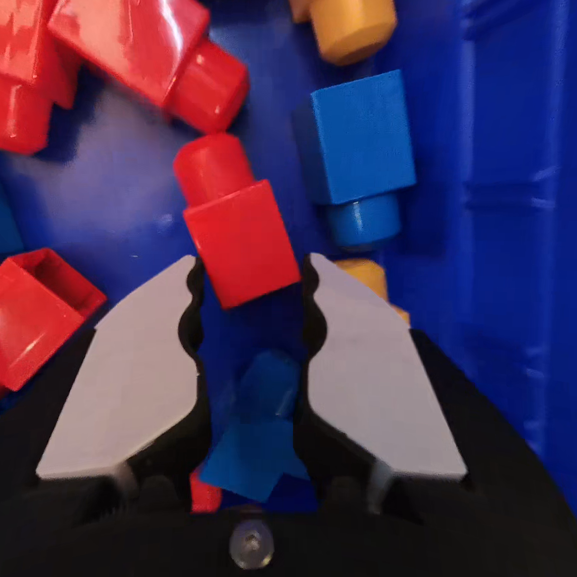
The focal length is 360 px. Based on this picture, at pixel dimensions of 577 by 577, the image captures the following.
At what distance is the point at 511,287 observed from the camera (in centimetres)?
11.1

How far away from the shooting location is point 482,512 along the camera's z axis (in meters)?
0.06

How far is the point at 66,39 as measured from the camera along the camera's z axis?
102 mm

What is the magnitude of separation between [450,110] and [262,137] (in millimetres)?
68

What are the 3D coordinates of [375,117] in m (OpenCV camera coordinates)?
(0.028, -0.057, 0.126)

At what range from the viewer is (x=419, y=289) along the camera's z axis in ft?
0.49

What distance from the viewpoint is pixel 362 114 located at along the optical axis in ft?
0.41

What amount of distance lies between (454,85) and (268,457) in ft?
0.48

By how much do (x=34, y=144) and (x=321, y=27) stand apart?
10.6cm

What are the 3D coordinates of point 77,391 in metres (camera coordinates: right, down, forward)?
(-0.044, 0.021, 0.071)

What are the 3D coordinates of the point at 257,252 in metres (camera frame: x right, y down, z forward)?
(-0.012, -0.013, 0.127)

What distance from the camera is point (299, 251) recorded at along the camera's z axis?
0.533 feet

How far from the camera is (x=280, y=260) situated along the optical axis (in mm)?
129

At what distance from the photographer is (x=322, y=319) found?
0.10 metres

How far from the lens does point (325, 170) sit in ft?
0.42

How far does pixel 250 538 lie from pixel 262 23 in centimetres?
16.3
